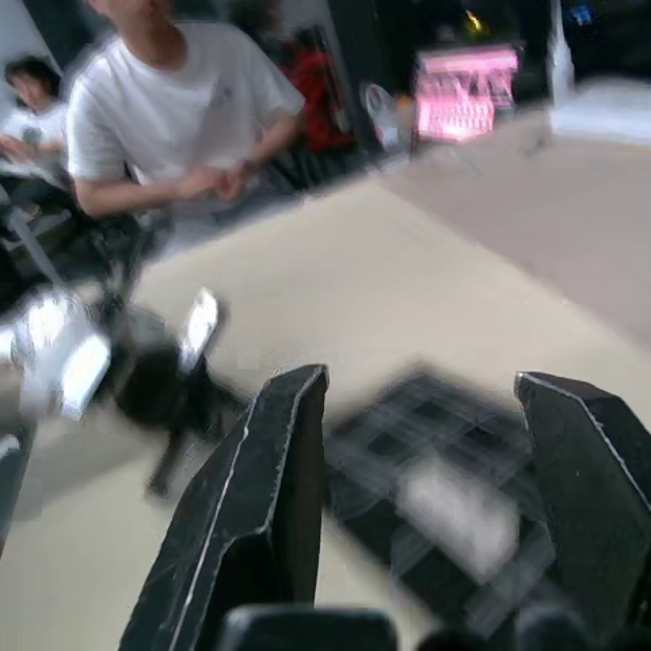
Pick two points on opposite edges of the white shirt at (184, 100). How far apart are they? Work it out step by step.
True size ≈ 40.5 cm
Edge pixels: (68, 125), (286, 79)
Apparent size = sqrt((286 - 68)^2 + (125 - 79)^2) = 223 px
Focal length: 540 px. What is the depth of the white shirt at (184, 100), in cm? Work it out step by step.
Depth = focal length * true size / apparent size = 540 * 40.5 / 223 = 98.1 cm
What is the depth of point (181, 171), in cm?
100.8
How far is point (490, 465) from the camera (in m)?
0.26
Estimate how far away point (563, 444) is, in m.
0.08
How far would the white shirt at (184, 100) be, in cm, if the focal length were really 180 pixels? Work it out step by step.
Depth = focal length * true size / apparent size = 180 * 40.5 / 223 = 32.7 cm
